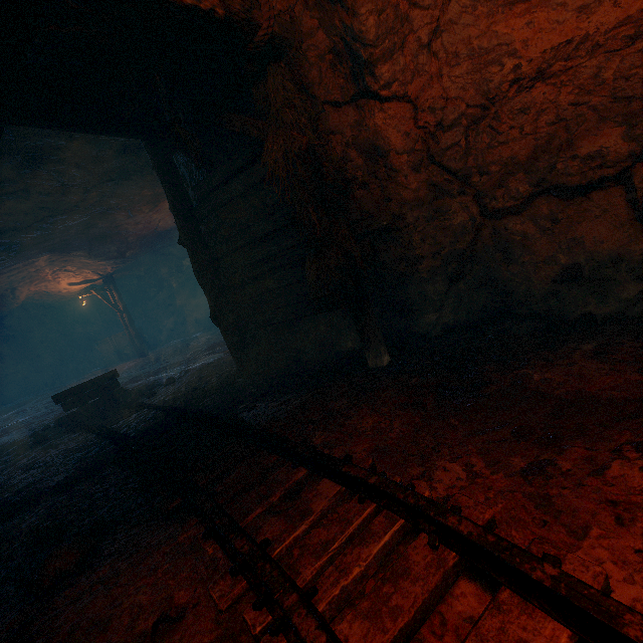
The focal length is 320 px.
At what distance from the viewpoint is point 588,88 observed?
2.71 metres

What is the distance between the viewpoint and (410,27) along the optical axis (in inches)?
122

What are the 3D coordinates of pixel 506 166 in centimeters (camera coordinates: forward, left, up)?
(332, -192, 160)

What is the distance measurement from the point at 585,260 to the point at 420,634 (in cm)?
345

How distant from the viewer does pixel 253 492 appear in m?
2.32

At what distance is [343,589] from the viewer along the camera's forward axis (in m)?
1.44

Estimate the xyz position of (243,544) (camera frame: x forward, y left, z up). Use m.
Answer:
(1.76, 0.43, -1.22)

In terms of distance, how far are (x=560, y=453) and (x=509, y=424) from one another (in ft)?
1.46

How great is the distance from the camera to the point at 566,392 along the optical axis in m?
2.43

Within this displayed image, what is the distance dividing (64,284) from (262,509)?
18.6 meters

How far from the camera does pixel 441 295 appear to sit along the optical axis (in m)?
4.27

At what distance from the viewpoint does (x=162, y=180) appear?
517 centimetres

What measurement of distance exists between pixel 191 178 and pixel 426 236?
423cm

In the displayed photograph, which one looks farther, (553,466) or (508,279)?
(508,279)

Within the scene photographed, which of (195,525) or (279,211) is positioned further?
(279,211)

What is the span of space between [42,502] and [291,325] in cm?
375

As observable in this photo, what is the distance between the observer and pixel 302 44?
3479 mm

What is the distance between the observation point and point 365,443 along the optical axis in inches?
100

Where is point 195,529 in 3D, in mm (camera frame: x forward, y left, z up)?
(2182, 856, -1415)

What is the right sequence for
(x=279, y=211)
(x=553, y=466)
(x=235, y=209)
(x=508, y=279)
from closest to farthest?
(x=553, y=466) → (x=508, y=279) → (x=279, y=211) → (x=235, y=209)

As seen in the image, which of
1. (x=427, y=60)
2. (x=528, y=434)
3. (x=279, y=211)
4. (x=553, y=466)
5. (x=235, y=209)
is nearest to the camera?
(x=553, y=466)

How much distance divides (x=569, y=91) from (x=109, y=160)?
7.88 m

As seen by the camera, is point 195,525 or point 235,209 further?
point 235,209
